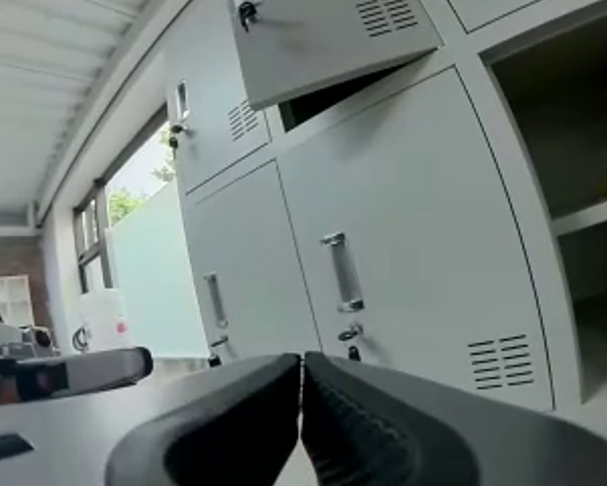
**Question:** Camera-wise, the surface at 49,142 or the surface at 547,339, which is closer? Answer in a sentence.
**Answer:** The surface at 547,339 is nearer the lens.

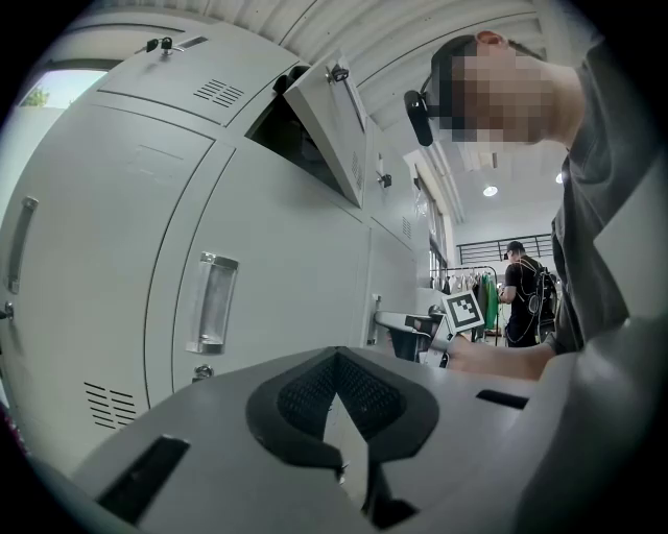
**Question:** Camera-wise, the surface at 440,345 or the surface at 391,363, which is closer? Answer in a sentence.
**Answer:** The surface at 391,363 is nearer the lens.

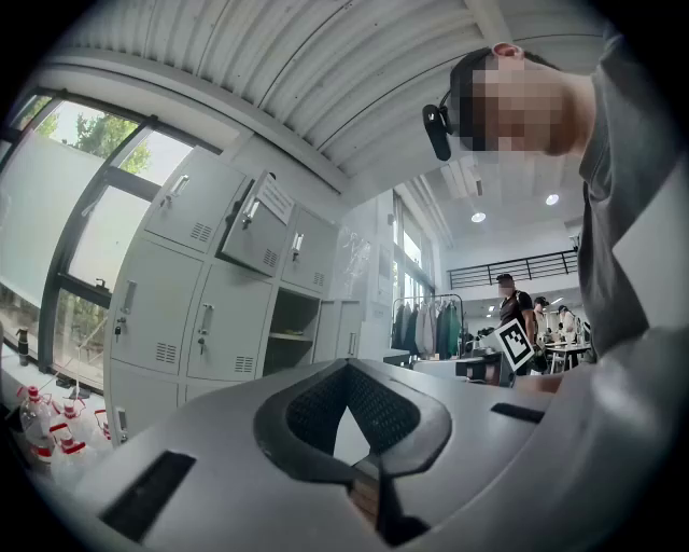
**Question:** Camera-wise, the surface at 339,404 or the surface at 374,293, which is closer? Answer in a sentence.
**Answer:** The surface at 339,404 is nearer the lens.

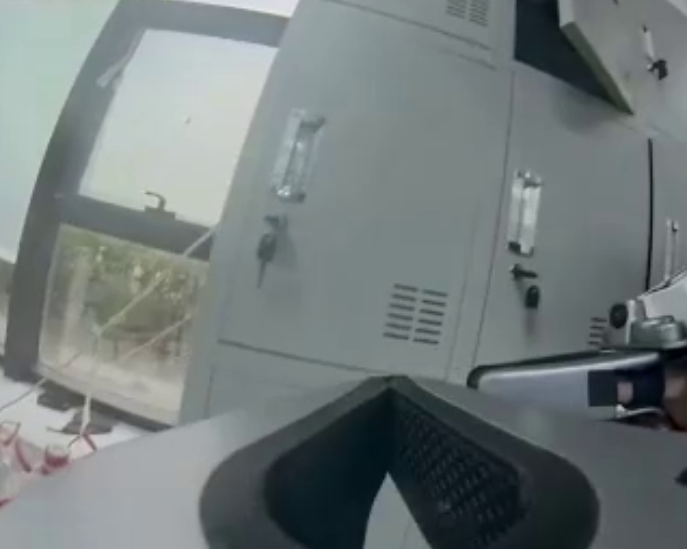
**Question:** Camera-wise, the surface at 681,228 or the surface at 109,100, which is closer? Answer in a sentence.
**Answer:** The surface at 681,228 is nearer the lens.

